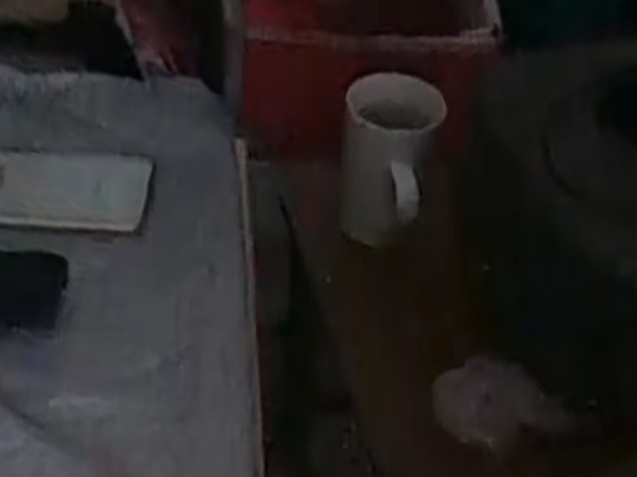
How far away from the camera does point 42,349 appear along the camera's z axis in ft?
1.733

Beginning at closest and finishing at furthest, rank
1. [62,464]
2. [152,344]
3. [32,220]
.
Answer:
[62,464]
[152,344]
[32,220]

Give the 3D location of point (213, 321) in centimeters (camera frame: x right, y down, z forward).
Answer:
(-6.1, 4.8, 55.4)

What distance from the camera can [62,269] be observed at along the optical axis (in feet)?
1.810

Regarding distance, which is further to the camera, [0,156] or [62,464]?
[0,156]

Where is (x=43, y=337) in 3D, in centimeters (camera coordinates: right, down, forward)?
(-15.3, 5.5, 53.1)

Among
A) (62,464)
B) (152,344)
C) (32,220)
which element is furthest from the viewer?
(32,220)

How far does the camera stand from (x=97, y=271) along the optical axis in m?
0.569

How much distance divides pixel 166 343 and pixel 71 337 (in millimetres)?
53

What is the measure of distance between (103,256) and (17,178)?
0.291 ft

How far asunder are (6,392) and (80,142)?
0.915ft

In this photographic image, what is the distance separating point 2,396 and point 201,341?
112mm

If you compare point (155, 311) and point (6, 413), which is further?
point (155, 311)

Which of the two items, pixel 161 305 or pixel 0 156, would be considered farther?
pixel 0 156

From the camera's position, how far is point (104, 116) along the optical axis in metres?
0.707

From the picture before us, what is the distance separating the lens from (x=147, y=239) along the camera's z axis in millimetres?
609

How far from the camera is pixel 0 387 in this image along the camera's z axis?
19.86 inches

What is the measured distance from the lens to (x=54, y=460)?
48.8cm

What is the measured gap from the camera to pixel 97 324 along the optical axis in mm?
544

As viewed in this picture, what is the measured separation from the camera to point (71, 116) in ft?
2.397

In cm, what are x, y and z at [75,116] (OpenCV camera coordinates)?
(-18.6, -9.3, 73.1)
